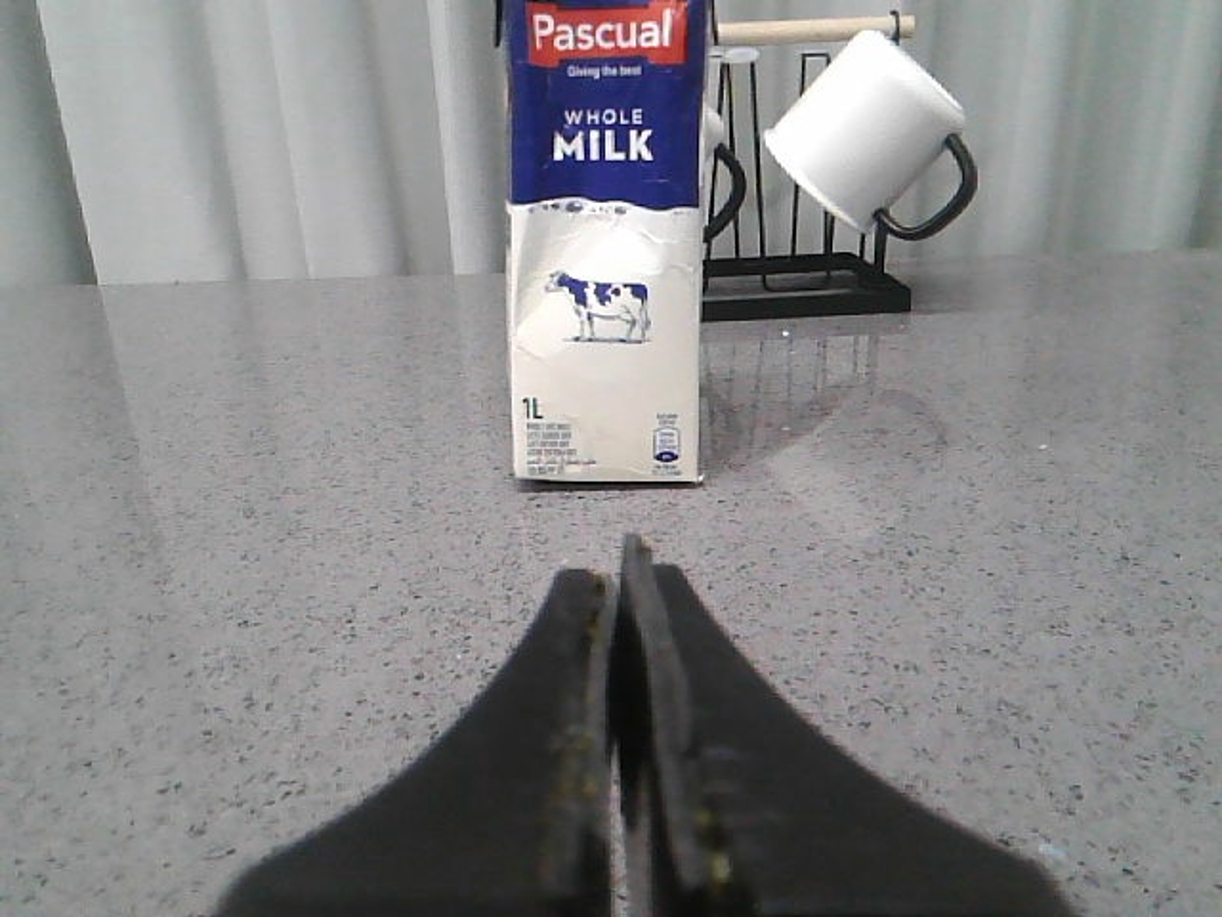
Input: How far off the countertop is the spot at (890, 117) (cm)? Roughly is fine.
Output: 12 cm
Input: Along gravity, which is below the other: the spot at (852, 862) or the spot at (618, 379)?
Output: the spot at (618, 379)
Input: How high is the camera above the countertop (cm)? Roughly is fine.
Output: 16 cm
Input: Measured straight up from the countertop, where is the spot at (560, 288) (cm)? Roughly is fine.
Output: 8 cm
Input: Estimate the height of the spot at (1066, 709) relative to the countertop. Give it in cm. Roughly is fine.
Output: 0 cm
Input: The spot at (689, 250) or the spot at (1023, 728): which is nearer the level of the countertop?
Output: the spot at (1023, 728)
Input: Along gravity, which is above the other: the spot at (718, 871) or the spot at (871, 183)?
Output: the spot at (718, 871)
